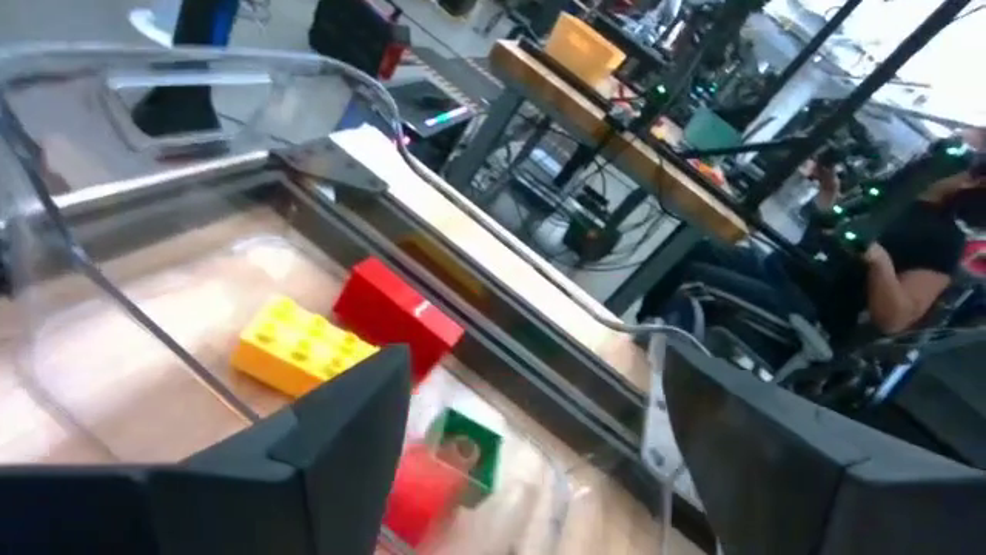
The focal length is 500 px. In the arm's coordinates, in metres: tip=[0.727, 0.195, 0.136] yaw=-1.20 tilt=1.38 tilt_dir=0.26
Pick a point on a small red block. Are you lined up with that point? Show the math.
Small red block: at (419, 492)
Where the gripper would land if lowered straight down: below the picture
Gap right in the picture ≈ 0.020 m
Gap up in the picture ≈ 0.045 m
Picture right, in the arm's axes = (cos(yaw), sin(yaw)) = (cos(-1.20), sin(-1.20)) = (0.362, -0.932)
Picture up, in the arm's axes = (-sin(yaw), cos(yaw)) = (0.932, 0.362)
Move = gap right * picture right + gap up * picture up = 0.020 * (0.362, -0.932) + 0.045 * (0.932, 0.362) = (0.049, -0.002) m
Goal = tip + move = (0.727, 0.195) + (0.049, -0.002) = (0.776, 0.193) m
Distance to move = sqrt(0.049^2 + (-0.002)^2) = 0.049 m
Lined up (within 0.02 m)? 0.049 >= 0.02, so no
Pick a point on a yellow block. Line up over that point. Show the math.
Yellow block: at (301, 343)
Where the gripper would land if lowered straight down: below the picture
Gap right in the picture ≈ -0.050 m
Gap up in the picture ≈ 0.088 m
Picture right, in the arm's axes = (cos(yaw), sin(yaw)) = (cos(-1.20), sin(-1.20)) = (0.362, -0.932)
Picture up, in the arm's axes = (-sin(yaw), cos(yaw)) = (0.932, 0.362)
Move = gap right * picture right + gap up * picture up = -0.050 * (0.362, -0.932) + 0.088 * (0.932, 0.362) = (0.064, 0.078) m
Goal = tip + move = (0.727, 0.195) + (0.064, 0.078) = (0.791, 0.273) m
Distance to move = sqrt(0.064^2 + 0.078^2) = 0.101 m
Lined up already (within 0.02 m)? 0.101 >= 0.02, so no
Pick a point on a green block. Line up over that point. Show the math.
Green block: at (461, 447)
Where the gripper would land if lowered straight down: below the picture
Gap right in the picture ≈ 0.034 m
Gap up in the picture ≈ 0.068 m
Picture right, in the arm's axes = (cos(yaw), sin(yaw)) = (cos(-1.20), sin(-1.20)) = (0.362, -0.932)
Picture up, in the arm's axes = (-sin(yaw), cos(yaw)) = (0.932, 0.362)
Move = gap right * picture right + gap up * picture up = 0.034 * (0.362, -0.932) + 0.068 * (0.932, 0.362) = (0.076, -0.007) m
Goal = tip + move = (0.727, 0.195) + (0.076, -0.007) = (0.803, 0.188) m
Distance to move = sqrt(0.076^2 + (-0.007)^2) = 0.076 m
Lined up already (within 0.02 m)? 0.076 >= 0.02, so no
